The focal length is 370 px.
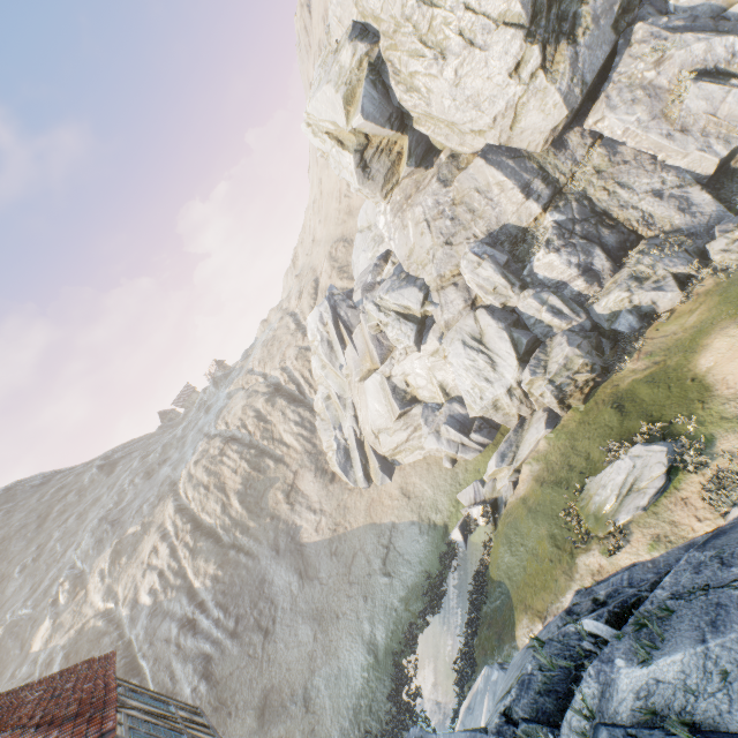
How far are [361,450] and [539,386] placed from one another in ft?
53.4

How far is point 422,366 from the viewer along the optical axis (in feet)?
84.3

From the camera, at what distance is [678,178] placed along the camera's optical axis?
55.9 ft

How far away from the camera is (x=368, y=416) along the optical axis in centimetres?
2928

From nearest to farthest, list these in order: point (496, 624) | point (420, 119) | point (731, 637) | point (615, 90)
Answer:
point (731, 637) → point (496, 624) → point (615, 90) → point (420, 119)

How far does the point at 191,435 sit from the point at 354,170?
52.2 metres

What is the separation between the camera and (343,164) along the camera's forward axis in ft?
89.2

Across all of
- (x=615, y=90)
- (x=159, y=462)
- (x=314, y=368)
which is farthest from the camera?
(x=159, y=462)

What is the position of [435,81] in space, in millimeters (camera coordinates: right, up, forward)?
(3616, 15691, 20125)

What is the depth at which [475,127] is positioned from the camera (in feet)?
68.1

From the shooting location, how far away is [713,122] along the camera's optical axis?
1579cm

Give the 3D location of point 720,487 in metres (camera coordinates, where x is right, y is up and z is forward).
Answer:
(9.55, -3.21, 10.03)

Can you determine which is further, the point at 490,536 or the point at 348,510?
the point at 348,510

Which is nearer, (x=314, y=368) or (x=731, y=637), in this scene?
(x=731, y=637)

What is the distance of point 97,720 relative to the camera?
6004 millimetres

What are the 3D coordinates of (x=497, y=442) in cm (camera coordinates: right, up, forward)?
(746, -425, 2142)

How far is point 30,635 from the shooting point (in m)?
43.6

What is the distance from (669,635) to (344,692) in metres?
22.9

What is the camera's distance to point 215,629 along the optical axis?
28.2m

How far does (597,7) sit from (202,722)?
29730 millimetres

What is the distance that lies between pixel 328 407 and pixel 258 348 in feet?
96.7

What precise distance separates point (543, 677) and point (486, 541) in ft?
50.5

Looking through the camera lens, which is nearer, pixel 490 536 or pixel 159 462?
pixel 490 536
